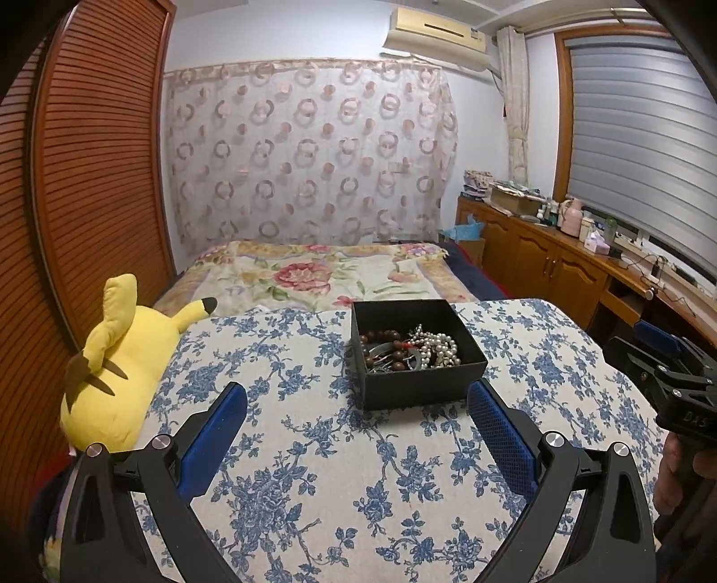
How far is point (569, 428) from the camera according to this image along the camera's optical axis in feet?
0.750

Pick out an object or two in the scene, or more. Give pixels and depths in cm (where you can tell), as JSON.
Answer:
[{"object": "black open box", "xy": [417, 386], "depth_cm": 25.5}, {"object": "yellow plush toy", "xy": [121, 363]}, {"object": "cluttered wooden cabinet", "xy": [564, 255], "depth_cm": 117.5}, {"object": "pearl string", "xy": [442, 348]}, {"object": "blue-flowered table cloth", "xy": [314, 449], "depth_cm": 22.9}, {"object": "wooden wardrobe", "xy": [81, 180]}]

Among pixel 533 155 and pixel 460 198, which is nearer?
pixel 533 155

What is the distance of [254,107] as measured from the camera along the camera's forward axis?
1516 mm

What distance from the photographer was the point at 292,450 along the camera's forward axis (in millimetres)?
226

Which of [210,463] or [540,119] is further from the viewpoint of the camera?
[540,119]

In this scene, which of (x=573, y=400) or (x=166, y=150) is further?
(x=166, y=150)

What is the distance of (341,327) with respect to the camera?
15.53 inches

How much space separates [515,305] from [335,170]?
1.819 m

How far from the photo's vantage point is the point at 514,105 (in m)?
1.492

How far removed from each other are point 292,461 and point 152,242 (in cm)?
115.5

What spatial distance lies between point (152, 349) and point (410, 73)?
2.343 metres

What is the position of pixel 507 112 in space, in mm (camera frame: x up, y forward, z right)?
(1586, 1601, 1222)

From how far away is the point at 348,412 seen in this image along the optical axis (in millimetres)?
269

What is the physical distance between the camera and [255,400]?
0.273 m

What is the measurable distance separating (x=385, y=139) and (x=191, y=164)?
1498 mm

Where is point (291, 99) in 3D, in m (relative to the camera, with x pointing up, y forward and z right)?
(1.494, 1.546, -0.484)

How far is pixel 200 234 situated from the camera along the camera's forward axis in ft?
6.211
